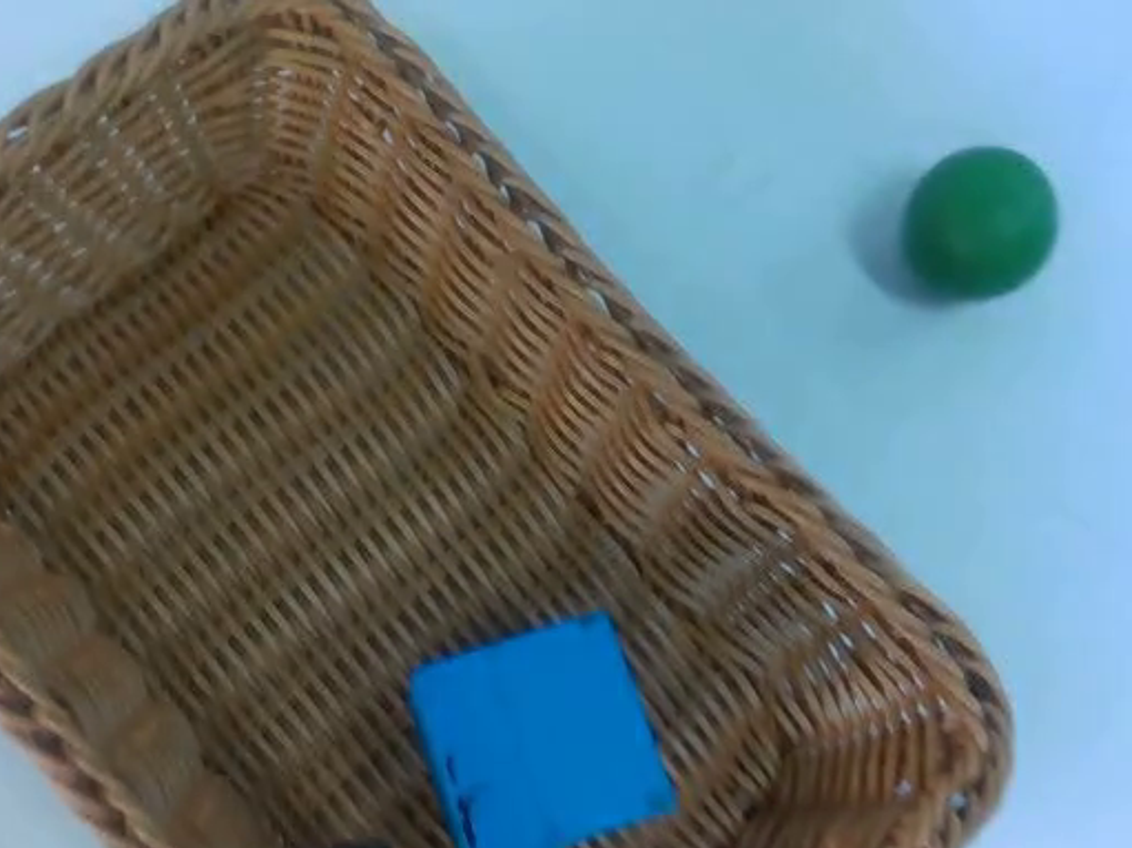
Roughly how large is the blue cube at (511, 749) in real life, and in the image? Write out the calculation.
Real span ≈ 5.1 cm
Edges: (436, 776), (643, 705)
Span in pixels = √((643 − 436)² + (776 − 705)²) = 219 px
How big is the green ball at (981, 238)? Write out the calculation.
Real span ≈ 4.1 cm
Edges: (981, 149), (981, 297)
Span in pixels = 297 − 149 = 148 px
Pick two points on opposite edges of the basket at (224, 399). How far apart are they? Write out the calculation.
Real span ≈ 18.4 cm
Edges: (103, 835), (650, 318)
Span in pixels = √((650 − 103)² + (835 − 318)²) = 753 px
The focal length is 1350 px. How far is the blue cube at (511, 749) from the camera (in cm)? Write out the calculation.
Depth = focal length × real span / span in pixels = 1350 × 5.1 / 219 = 31.4 cm
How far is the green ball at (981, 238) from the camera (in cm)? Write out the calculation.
Depth = focal length × real span / span in pixels = 1350 × 4.1 / 148 = 37.4 cm
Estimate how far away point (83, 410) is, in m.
0.390
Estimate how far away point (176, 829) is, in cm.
32.0
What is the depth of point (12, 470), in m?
0.384
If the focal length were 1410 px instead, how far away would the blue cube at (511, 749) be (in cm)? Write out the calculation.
Depth = focal length × real span / span in pixels = 1410 × 5.1 / 219 = 32.8 cm
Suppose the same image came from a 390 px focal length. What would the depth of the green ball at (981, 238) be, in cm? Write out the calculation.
Depth = focal length × real span / span in pixels = 390 × 4.1 / 148 = 10.8 cm
